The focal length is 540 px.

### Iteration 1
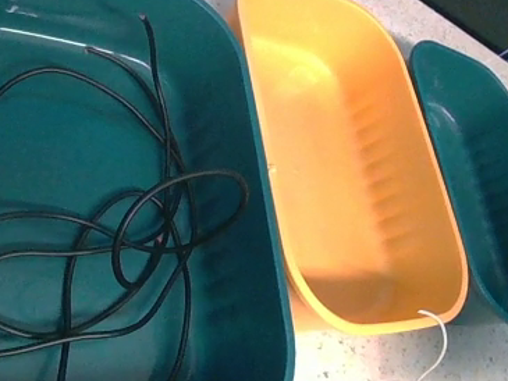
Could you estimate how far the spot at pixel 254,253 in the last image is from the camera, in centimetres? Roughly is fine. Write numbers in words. Twenty-eight centimetres.
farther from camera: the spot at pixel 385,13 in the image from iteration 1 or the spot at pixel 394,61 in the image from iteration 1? The spot at pixel 385,13 in the image from iteration 1.

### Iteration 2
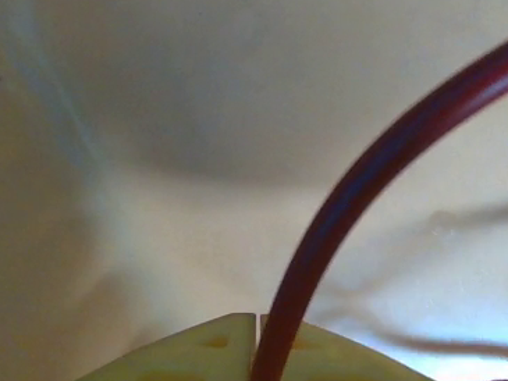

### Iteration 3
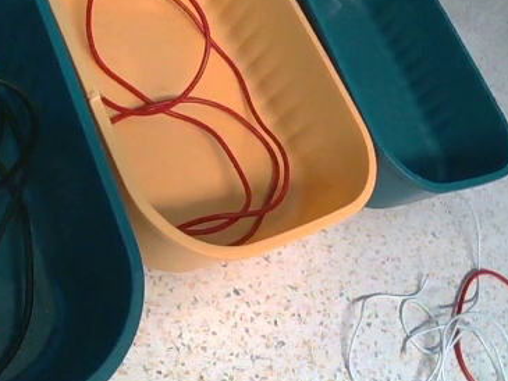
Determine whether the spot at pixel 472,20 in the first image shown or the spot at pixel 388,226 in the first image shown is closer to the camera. The spot at pixel 388,226 in the first image shown.

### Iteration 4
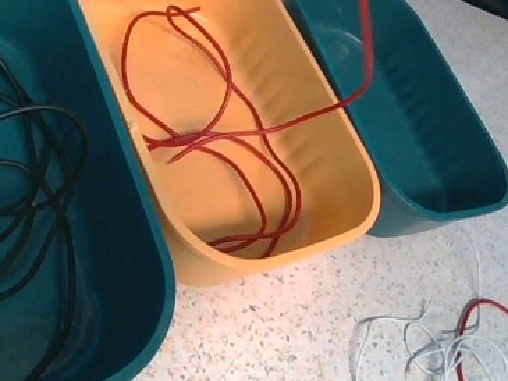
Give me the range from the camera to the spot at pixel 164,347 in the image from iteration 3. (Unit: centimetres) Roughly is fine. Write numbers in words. Twenty-eight centimetres.
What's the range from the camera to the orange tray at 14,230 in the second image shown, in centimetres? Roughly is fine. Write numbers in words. Ten centimetres.
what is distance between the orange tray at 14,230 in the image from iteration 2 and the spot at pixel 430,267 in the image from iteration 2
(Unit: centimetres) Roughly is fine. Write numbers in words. Nine centimetres.
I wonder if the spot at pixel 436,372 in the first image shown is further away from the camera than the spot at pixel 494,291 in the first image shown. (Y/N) N.
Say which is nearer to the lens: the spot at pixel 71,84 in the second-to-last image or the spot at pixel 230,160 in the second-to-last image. The spot at pixel 71,84 in the second-to-last image.
